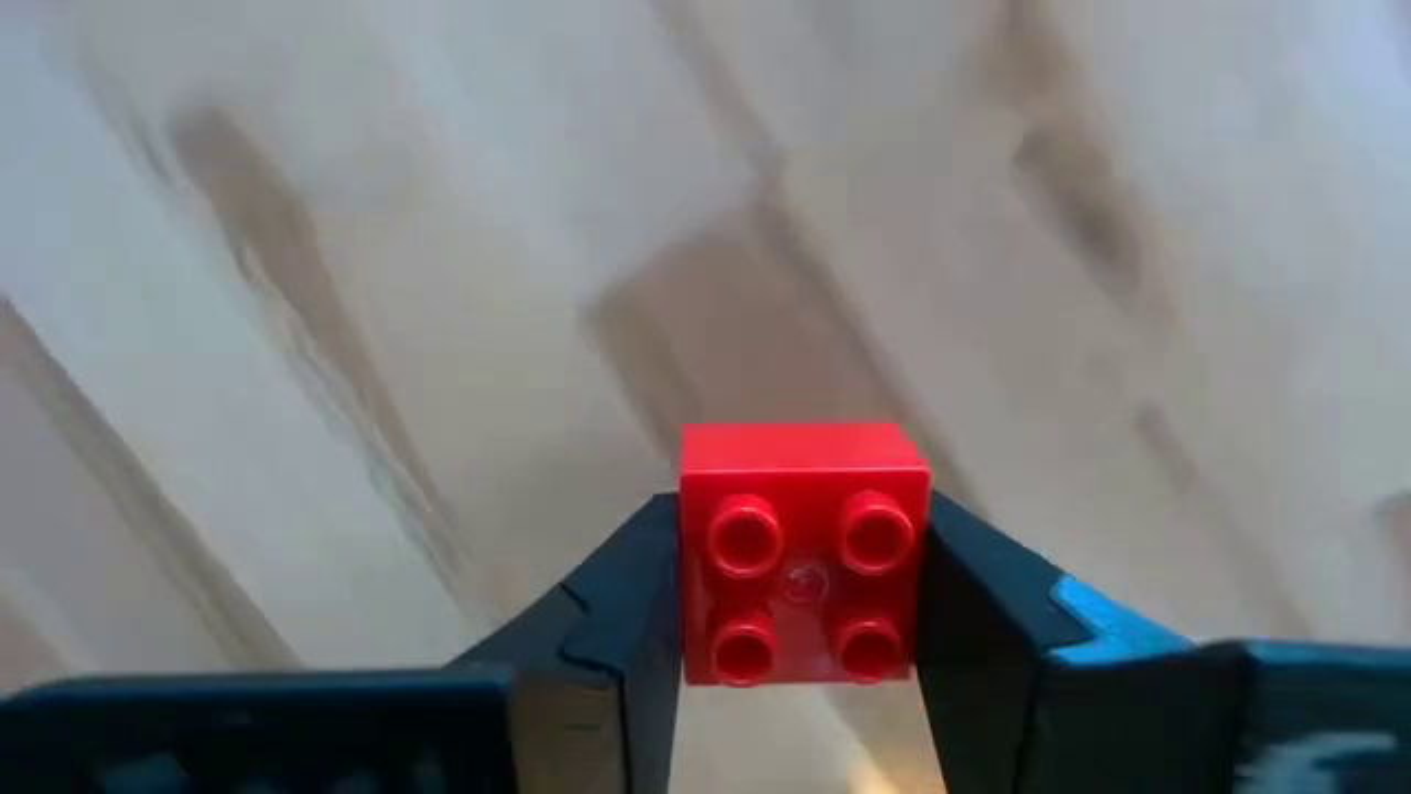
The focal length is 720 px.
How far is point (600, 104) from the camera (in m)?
0.117
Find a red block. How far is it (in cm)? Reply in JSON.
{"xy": [805, 495], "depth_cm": 9.0}
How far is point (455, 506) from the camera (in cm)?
13.4
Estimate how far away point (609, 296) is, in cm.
12.4
